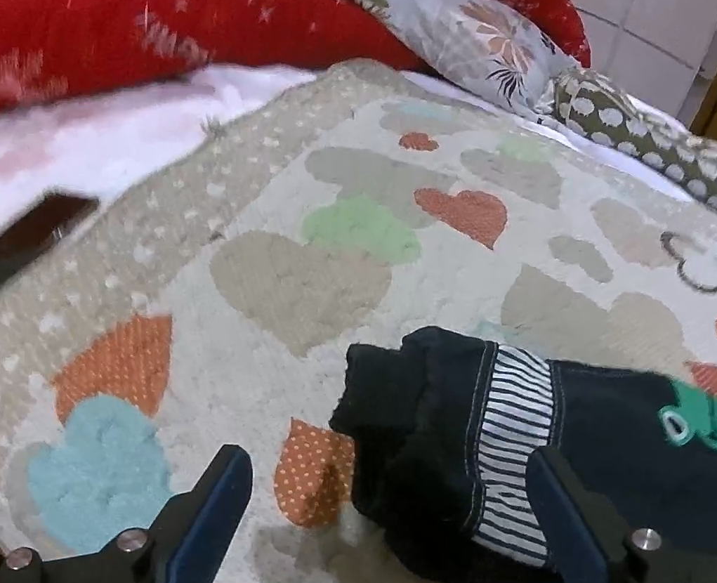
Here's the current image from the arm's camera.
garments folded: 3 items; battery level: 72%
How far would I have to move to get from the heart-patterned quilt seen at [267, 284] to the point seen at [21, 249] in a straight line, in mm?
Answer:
229
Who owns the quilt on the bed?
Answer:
Can't tell from the photo.
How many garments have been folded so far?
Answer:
3 items
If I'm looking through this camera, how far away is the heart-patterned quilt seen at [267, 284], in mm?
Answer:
295
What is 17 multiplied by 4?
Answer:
It's 68.
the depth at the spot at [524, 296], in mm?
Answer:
323
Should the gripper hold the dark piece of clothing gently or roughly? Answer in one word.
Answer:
Gently
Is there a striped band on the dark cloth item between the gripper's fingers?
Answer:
Yes, it has a black and white striped band.
